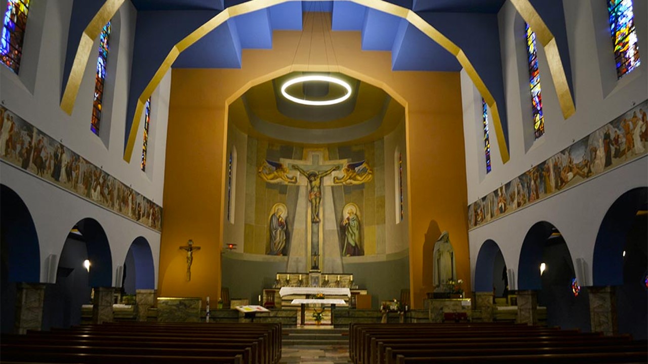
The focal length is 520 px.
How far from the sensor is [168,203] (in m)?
16.1

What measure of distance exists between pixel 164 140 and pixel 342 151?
9691 millimetres

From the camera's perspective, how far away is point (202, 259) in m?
15.7

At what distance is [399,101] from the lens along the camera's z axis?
17.4 m

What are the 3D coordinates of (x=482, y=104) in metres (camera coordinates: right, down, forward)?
(4.72, -2.30, 15.58)

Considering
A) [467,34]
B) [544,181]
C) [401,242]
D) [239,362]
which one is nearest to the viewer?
[239,362]

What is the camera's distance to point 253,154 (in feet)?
74.3

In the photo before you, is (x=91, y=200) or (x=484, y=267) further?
(x=484, y=267)

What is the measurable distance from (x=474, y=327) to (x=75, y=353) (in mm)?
6912

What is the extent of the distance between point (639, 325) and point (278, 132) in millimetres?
15518

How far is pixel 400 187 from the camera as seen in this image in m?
21.0

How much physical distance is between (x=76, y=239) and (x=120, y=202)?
4.29 meters

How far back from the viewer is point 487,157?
15000 mm

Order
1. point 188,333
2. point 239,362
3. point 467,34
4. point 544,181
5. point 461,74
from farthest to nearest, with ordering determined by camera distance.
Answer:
point 461,74
point 467,34
point 544,181
point 188,333
point 239,362

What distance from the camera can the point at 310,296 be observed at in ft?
57.0

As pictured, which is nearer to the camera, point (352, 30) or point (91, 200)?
point (91, 200)

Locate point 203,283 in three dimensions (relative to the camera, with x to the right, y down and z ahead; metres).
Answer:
(-3.58, 3.01, 15.55)

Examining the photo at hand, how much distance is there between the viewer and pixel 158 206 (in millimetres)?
15570

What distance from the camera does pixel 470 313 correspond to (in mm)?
14062

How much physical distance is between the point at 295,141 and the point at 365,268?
6.46m

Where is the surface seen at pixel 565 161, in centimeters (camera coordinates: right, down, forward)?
(459, -39, 995)

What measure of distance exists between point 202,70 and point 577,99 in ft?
37.9
